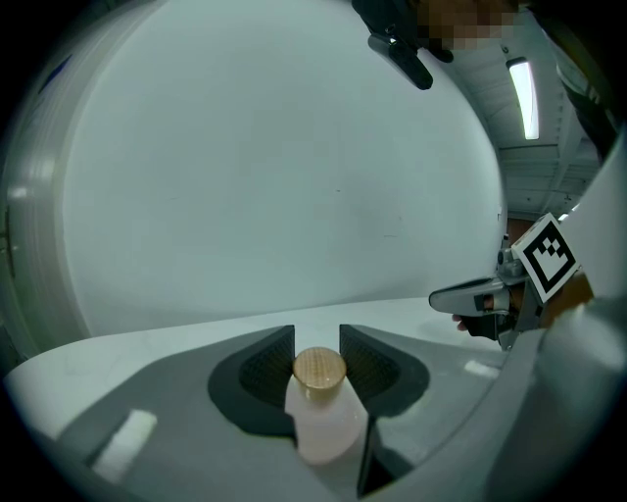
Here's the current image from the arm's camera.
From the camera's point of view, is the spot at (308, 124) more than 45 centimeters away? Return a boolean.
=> False
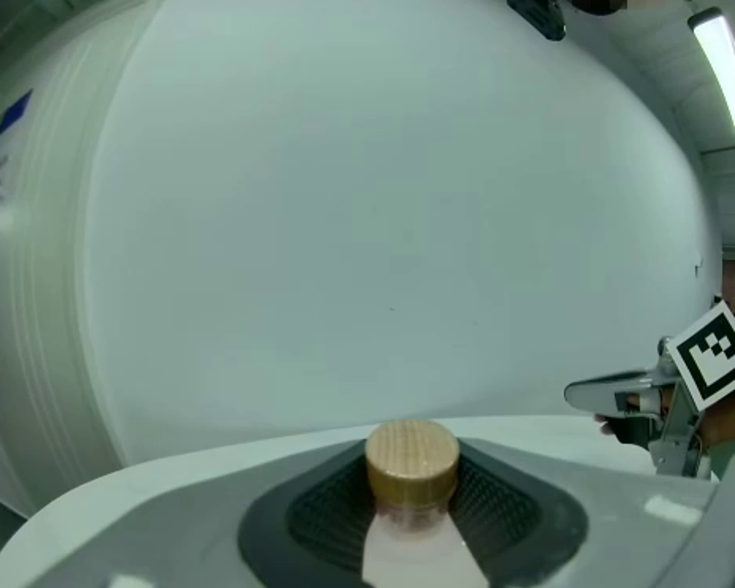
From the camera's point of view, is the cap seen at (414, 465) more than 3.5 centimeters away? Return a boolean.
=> True
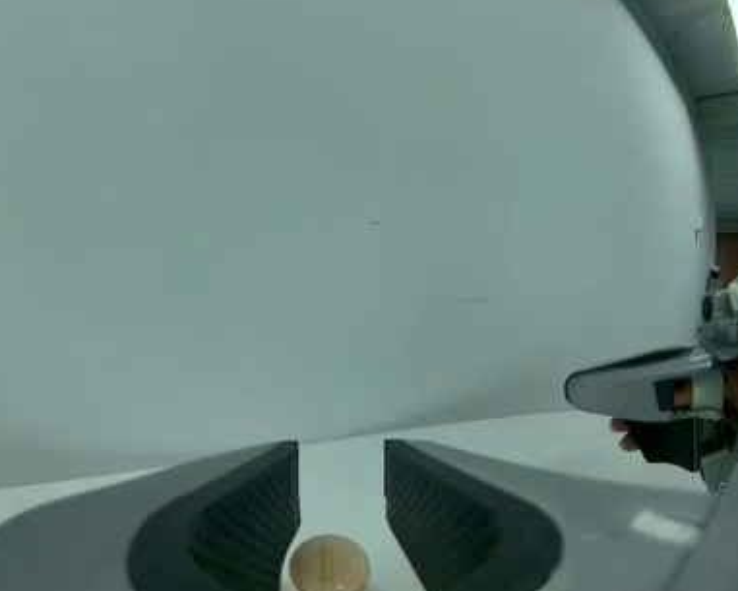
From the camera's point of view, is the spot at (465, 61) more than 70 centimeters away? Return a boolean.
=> False
